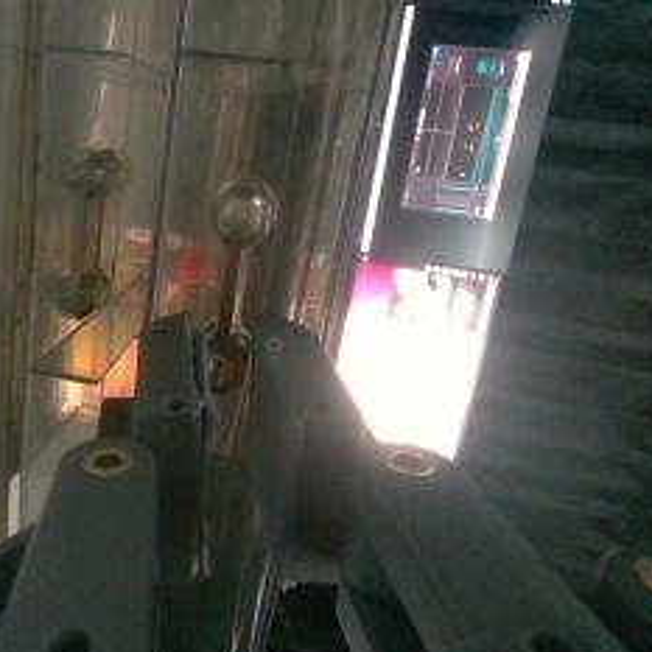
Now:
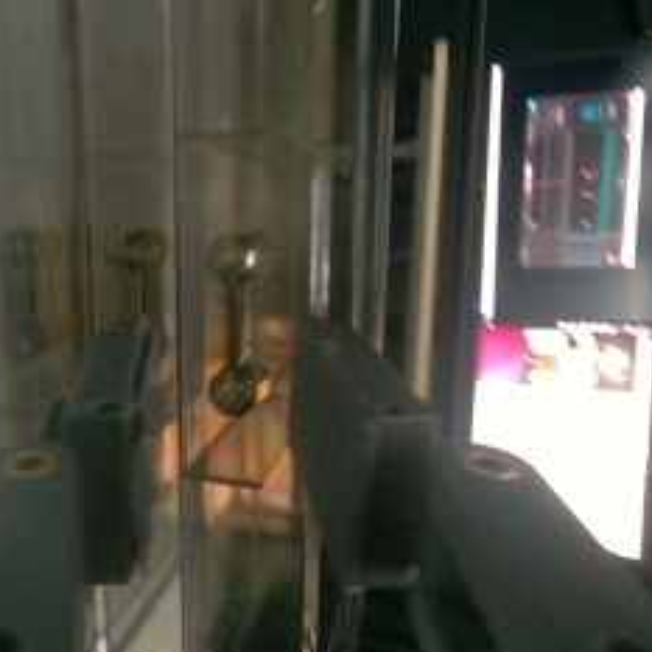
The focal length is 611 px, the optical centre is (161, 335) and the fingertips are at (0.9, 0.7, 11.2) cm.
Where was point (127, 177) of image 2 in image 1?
[90, 77]
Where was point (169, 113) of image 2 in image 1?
[166, 19]
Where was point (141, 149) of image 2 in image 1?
[118, 51]
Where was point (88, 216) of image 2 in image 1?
[37, 120]
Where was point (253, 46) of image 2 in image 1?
out of view
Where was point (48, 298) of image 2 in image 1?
out of view
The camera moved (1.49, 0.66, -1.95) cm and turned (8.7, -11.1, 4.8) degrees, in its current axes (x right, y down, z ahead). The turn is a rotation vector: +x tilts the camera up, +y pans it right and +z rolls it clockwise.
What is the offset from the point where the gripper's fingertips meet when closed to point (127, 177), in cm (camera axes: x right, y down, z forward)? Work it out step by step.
Same point in image 1: (90, 77)
Lens distortion: small
Corrected for the turn = (90, 77) rotated by (-8.7, 11.1, -4.8) degrees = (193, 183)
Parallax in x = 193 - 127 = 66 px
Pixels from centre = 193 - 161 = 32 px
Depth = (focal length * move right - pixels from centre * move ahead) / parallax = (611 * 1.49 - 32 * (-1.95)) / 66 = (910.39 - (-62.4)) / 66 = 972.79 / 66 = 14.7 cm
Right of the camera = (x - centre x) * depth / focal length = (127 - 161) * 14.7 / 611 = -0.8 cm
Down from the camera = (y - centre y) * depth / focal length = (177 - 335) * 14.7 / 611 = -3.8 cm
Offset = (right, down, depth) - fingertips = (-0.8, -3.8, 14.7) - (0.9, 0.7, 11.2) = (-1.7, -4.5, 3.5) cm
Between the fingers? no
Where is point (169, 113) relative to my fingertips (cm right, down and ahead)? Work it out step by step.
Same point in image 1: (166, 19)
Lens distortion: small
Corrected for the turn = (166, 19) rotated by (-8.7, 11.1, -4.8) degrees = (260, 121)
Parallax in x = 260 - 169 = 91 px
Pixels from centre = 260 - 161 = 99 px
Depth = (focal length * move right - pixels from centre * move ahead) / parallax = (611 * 1.49 - 99 * (-1.95)) / 91 = (910.39 - (-193.05)) / 91 = 1103.44 / 91 = 12.1 cm
Right of the camera = (x - centre x) * depth / focal length = (169 - 161) * 12.1 / 611 = 0.2 cm
Down from the camera = (y - centre y) * depth / focal length = (113 - 335) * 12.1 / 611 = -4.4 cm
Offset = (right, down, depth) - fingertips = (0.2, -4.4, 12.1) - (0.9, 0.7, 11.2) = (-0.7, -5.1, 0.9) cm
Between the fingers? no
